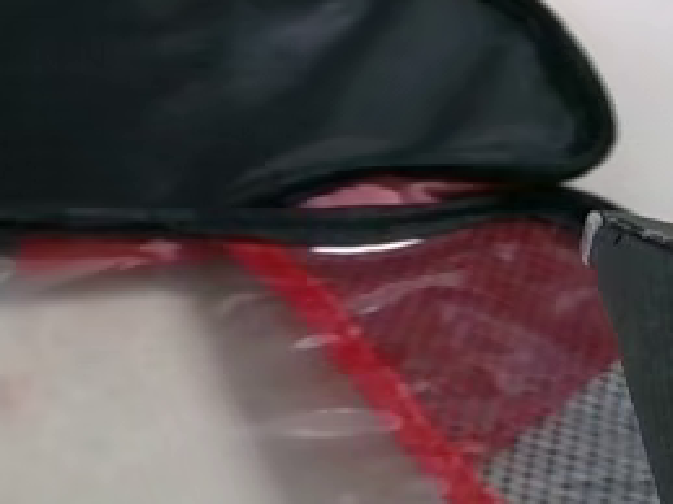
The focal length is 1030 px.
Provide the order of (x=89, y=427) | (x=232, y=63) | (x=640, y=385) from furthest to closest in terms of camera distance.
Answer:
(x=232, y=63)
(x=89, y=427)
(x=640, y=385)

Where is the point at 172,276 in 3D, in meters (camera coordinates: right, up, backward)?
(-0.042, -0.006, -0.262)

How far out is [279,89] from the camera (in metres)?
0.307

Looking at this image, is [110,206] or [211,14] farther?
[211,14]

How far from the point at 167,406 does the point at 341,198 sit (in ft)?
0.255

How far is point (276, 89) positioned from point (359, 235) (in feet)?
0.200

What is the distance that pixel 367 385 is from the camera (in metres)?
0.250

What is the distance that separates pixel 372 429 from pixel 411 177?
0.078 meters

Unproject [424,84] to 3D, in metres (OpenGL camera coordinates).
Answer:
(0.026, 0.051, -0.318)

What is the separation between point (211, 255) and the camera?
0.266m

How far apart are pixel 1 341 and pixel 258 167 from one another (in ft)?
0.282

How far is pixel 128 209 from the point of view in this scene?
260 mm

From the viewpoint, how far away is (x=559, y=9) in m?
0.375

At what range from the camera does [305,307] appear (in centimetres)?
25.9

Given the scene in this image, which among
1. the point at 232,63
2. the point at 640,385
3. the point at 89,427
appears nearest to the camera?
the point at 640,385

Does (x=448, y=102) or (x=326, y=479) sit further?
(x=448, y=102)

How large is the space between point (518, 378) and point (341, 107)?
0.311 feet

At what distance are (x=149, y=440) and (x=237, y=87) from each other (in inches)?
4.64

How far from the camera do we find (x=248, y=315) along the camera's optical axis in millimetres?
258

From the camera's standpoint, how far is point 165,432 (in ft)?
0.769

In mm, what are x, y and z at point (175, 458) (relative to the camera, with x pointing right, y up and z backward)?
(-36, -46, -231)

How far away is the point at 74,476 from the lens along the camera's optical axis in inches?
8.77

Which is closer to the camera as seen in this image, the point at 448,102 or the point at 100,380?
the point at 100,380
